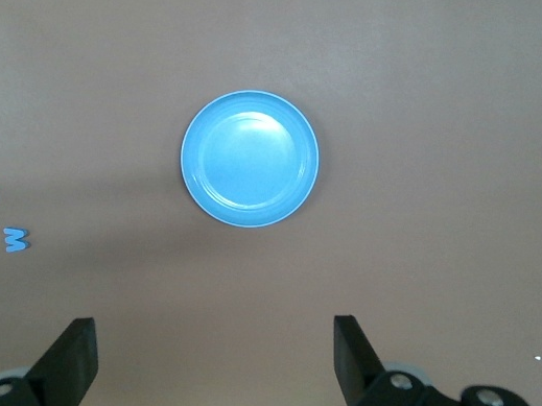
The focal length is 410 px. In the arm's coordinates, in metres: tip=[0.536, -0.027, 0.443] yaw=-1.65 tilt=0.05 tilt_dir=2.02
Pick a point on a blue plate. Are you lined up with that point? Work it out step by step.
Blue plate: at (250, 158)
Where the gripper would land: (244, 173)
Offset right in the picture ~ 0.008 m
Offset up in the picture ~ 0.023 m
Picture right, in the arm's axes = (cos(yaw), sin(yaw)) = (cos(-1.65), sin(-1.65)) = (-0.079, -0.997)
Picture up, in the arm's axes = (-sin(yaw), cos(yaw)) = (0.997, -0.079)
Move = offset right * picture right + offset up * picture up = 0.008 * (-0.079, -0.997) + 0.023 * (0.997, -0.079) = (0.022, -0.010) m
Target = tip + move = (0.536, -0.027) + (0.022, -0.010) = (0.558, -0.037) m
Distance to move = sqrt(0.022**2 + (-0.010)**2) = 0.024 m
Lined up (within 0.02 m)? 0.024 >= 0.02, so no
